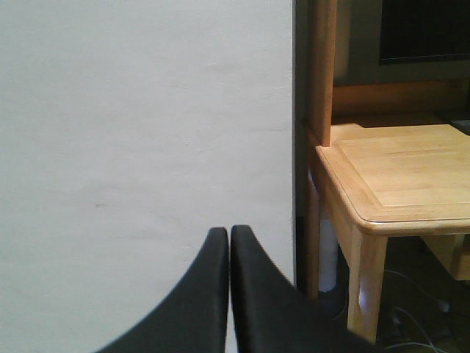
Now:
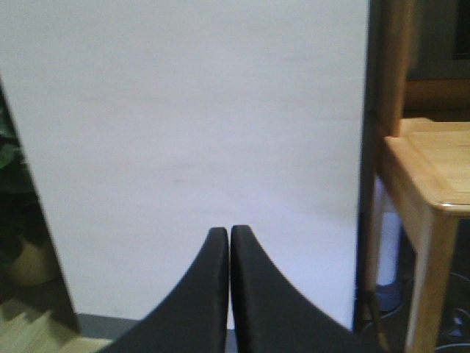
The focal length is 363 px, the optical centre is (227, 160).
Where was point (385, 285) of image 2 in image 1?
[327, 291]
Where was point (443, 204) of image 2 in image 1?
[371, 222]
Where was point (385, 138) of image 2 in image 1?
[316, 148]
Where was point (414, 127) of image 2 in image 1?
[344, 134]
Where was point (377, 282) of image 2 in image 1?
[320, 289]
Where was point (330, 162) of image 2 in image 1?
[263, 175]
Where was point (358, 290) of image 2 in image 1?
hidden
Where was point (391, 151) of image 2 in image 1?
[322, 161]
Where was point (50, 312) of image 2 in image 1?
out of view
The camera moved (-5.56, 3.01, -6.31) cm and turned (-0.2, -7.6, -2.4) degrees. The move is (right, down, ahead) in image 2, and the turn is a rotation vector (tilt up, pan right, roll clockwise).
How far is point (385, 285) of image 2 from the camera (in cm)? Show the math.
Match in image 1: (327, 291)
Lens distortion: small
Corrected for the turn = (327, 291) rotated by (0.2, 7.6, 2.4) degrees = (375, 301)
Disparity in y = 301 - 285 = 16 px
Pixels from centre = 301 - 160 = 141 px
Depth = (focal length * move down - pixels from centre * move ahead) / disparity = (363 * 3.01 - 141 * (-6.31)) / 16 = (1092.63 - (-889.71)) / 16 = 1982.34 / 16 = 123.9 cm
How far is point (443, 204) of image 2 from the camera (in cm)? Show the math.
Match in image 1: (371, 222)
Lens distortion: small
Corrected for the turn = (371, 222) rotated by (0.2, 7.6, 2.4) degrees = (427, 232)
Disparity in y = 232 - 204 = 28 px
Pixels from centre = 232 - 160 = 72 px
Depth = (focal length * move down - pixels from centre * move ahead) / disparity = (363 * 3.01 - 72 * (-6.31)) / 28 = (1092.63 - (-454.32)) / 28 = 1546.95 / 28 = 55.2 cm
